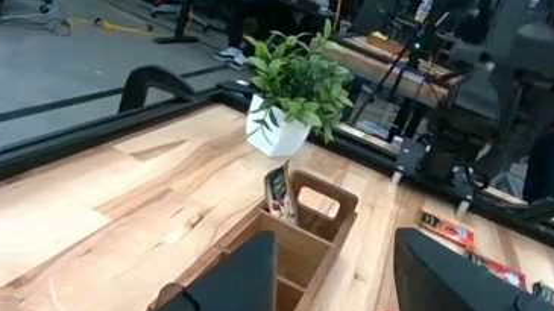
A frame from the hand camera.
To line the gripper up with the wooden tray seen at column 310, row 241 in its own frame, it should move 0.1 inches right and 5.3 inches down.
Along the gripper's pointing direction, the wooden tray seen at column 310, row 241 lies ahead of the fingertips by 10.2 inches.
